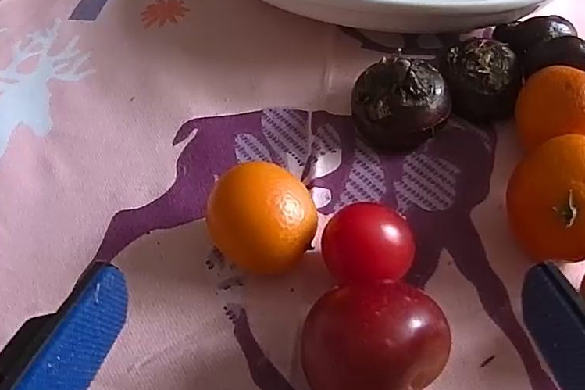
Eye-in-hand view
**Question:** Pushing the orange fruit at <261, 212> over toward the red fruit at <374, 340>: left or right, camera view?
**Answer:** right

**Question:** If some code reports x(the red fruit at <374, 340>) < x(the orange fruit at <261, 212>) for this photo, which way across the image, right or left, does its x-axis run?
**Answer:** left

